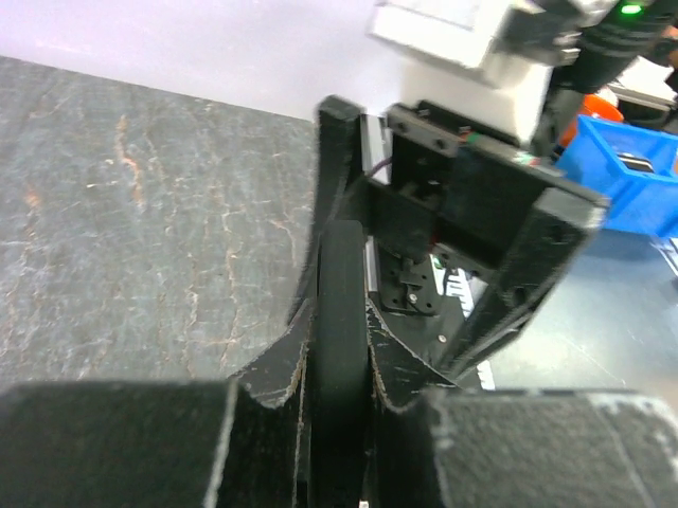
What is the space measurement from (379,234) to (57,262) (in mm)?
331

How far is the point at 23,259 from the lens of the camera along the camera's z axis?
0.389 meters

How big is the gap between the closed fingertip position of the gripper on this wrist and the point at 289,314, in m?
0.283

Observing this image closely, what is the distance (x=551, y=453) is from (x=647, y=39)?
0.672 ft

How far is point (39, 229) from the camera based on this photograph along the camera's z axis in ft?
1.360

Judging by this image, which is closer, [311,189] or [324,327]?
[324,327]

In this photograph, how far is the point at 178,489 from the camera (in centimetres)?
3.6

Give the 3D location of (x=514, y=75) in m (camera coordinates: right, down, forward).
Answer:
(0.059, -0.063, 0.144)

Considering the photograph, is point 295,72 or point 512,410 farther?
point 295,72

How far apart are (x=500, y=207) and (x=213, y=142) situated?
488mm

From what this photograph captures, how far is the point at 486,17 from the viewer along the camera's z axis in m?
0.118

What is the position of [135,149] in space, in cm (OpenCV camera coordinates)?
(-26.7, -13.5, 52.4)

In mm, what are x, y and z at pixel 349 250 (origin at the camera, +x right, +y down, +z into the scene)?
(1, -1, 117)

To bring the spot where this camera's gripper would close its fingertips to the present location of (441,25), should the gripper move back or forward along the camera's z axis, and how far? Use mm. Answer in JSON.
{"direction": "back", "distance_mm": 25}

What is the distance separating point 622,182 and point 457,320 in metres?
0.340

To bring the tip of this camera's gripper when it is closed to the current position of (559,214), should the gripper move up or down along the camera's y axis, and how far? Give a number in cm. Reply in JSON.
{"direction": "up", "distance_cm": 3.3}

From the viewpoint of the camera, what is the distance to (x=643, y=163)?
698 millimetres

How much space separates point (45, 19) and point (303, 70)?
36.9cm

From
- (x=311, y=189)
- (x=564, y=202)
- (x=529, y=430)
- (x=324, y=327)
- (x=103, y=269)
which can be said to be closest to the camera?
(x=529, y=430)

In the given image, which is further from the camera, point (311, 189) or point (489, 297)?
point (311, 189)

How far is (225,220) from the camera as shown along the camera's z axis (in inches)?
19.09

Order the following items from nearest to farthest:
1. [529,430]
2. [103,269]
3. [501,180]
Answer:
[529,430]
[501,180]
[103,269]

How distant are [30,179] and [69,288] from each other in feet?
0.532

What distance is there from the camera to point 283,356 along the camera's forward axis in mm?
94

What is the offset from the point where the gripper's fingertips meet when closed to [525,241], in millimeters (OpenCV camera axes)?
(69, -24, 6)

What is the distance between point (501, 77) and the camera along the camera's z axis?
14.1 centimetres

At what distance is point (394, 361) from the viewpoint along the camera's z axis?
8.9 centimetres
